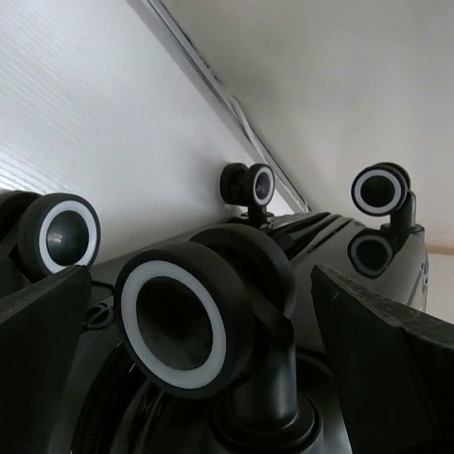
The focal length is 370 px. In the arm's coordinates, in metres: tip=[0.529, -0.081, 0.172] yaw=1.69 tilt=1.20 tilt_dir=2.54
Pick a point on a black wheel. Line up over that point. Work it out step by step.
Black wheel: pixel (59, 227)
Going straight down, the gripper lands at: (38, 251)
Error right in the image ≈ 0.017 m
Error up in the image ≈ 0.011 m
Image right, in the arm's axes = (cos(yaw), sin(yaw)) = (cos(1.69), sin(1.69)) = (-0.119, 0.993)
Image up, in the arm's axes = (-sin(yaw), cos(yaw)) = (-0.993, -0.119)
Move = error right * image right + error up * image up = 0.017 * (-0.119, 0.993) + 0.011 * (-0.993, -0.119) = (-0.013, 0.016) m
Target = tip + move = (0.529, -0.081) + (-0.013, 0.016) = (0.516, -0.065) m
Distance to move = sqrt((-0.013)^2 + 0.016^2) = 0.021 m
Lined up already (within 0.02 m)? 0.021 >= 0.02, so no
